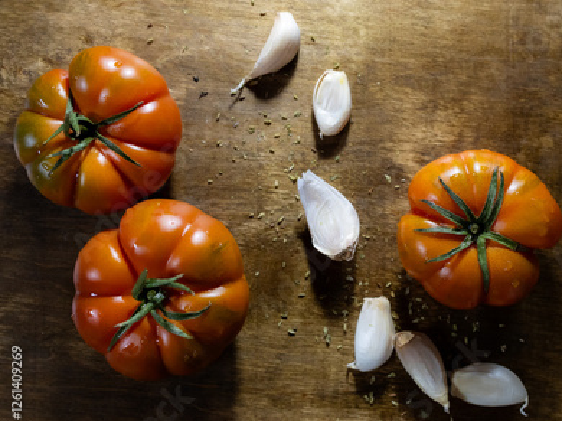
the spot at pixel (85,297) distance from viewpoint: 38.8cm
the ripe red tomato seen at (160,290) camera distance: 37.9cm
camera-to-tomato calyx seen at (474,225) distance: 38.8cm
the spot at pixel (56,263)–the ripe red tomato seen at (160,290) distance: 7.4cm
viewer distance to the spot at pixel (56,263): 42.9cm
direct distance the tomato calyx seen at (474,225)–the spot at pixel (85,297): 15.3cm
